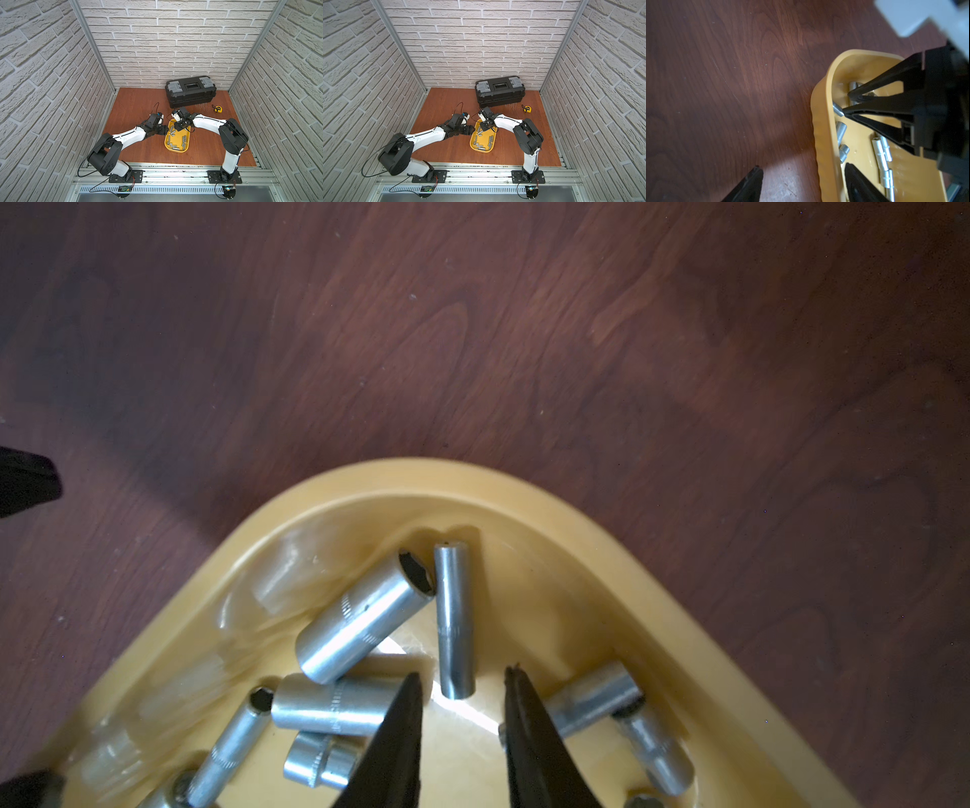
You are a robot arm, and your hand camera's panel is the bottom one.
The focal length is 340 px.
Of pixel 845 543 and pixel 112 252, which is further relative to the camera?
pixel 112 252

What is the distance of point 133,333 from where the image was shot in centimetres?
13.2

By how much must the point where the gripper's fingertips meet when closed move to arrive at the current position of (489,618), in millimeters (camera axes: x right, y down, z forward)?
(5, -13, 21)

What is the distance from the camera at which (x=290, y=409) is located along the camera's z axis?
125mm

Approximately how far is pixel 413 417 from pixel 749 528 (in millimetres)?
115

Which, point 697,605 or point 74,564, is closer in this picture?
point 697,605

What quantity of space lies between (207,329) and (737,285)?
0.183 m

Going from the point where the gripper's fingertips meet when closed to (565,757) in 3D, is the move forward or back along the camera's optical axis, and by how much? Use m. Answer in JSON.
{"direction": "back", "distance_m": 0.030}

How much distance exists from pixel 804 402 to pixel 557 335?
0.255ft

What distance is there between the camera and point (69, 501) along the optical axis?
13.9cm

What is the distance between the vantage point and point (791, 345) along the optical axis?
10.4 cm

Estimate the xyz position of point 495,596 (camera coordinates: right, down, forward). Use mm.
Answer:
(8, 30, 115)

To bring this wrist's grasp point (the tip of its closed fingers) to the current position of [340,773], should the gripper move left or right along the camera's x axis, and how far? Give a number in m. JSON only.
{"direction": "left", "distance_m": 0.046}

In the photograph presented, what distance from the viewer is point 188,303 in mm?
129

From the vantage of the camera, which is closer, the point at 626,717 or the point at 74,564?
the point at 626,717

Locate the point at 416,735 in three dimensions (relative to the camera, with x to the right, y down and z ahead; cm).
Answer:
(-1.3, 5.4, 8.4)

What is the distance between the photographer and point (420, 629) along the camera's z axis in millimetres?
119

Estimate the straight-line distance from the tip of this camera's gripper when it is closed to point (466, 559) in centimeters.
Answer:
3.7

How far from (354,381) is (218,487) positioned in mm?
66

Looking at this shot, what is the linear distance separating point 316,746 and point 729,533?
153mm

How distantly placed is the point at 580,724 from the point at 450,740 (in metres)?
0.046

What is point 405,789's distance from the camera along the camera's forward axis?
0.074m

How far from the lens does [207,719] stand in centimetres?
12.7

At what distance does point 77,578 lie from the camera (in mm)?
140

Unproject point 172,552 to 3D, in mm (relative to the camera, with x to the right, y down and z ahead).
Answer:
(-118, 19, 133)
